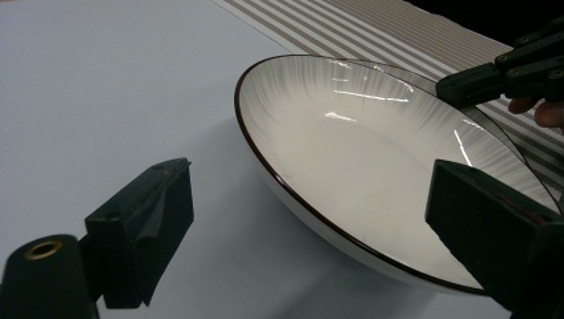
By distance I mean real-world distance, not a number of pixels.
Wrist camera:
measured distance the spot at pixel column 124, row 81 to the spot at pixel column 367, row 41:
11.1 inches
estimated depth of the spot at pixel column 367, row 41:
14.3 inches
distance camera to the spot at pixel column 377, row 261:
4.3 inches
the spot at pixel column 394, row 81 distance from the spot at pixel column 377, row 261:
7.3 inches
